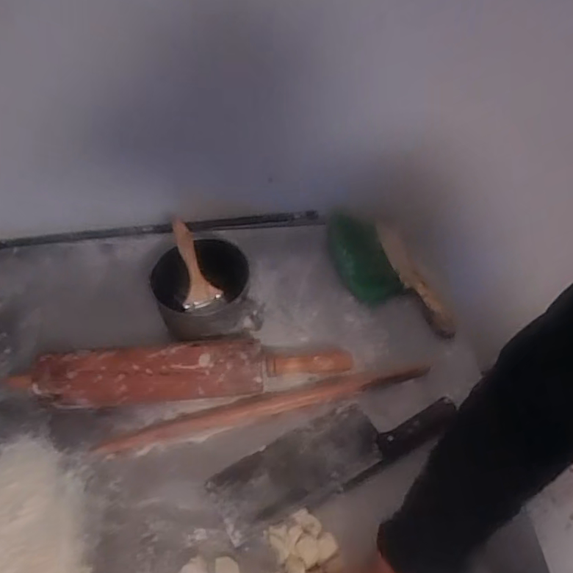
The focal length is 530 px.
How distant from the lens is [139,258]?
97.1 centimetres

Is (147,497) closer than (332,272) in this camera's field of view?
Yes

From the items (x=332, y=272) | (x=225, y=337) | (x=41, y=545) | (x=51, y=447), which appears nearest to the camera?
(x=41, y=545)

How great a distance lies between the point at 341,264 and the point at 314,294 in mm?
90

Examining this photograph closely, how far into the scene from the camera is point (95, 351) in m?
0.727

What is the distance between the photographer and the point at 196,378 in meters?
0.711

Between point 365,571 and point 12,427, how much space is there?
510 millimetres

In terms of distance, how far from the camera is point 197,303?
2.694 feet

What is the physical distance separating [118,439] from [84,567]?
15.7 centimetres

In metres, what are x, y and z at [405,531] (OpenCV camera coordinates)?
(0.120, 0.247, 0.529)

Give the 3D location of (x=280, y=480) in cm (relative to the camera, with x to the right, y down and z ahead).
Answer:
(-0.8, 24.8, 67.7)

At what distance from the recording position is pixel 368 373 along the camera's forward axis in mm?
777

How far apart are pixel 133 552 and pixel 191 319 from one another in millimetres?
307

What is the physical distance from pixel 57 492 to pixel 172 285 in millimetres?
315

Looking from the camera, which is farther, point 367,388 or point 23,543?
point 367,388

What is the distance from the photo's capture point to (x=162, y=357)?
28.11 inches

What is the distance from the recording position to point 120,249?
3.218 ft

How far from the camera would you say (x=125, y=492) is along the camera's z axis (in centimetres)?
67.7

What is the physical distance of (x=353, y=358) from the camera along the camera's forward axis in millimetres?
786

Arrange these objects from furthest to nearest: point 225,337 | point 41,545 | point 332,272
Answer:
point 332,272
point 225,337
point 41,545

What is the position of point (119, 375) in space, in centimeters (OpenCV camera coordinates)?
(-22.2, 11.8, 70.7)

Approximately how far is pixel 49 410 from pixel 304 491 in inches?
14.72

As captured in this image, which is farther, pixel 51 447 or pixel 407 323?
pixel 407 323
